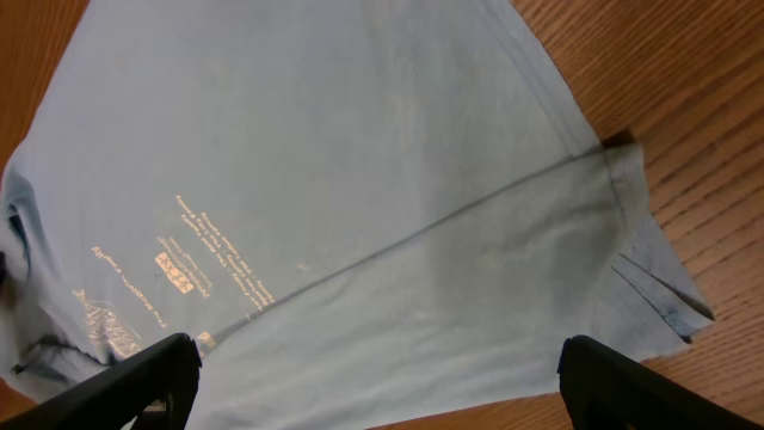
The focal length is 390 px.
Measured along the approach axis, the fingertips are short of the cloth near (316, 186) by 17 cm.
To be in line with the cloth near (316, 186), the fingertips should slide 4 cm to the left.
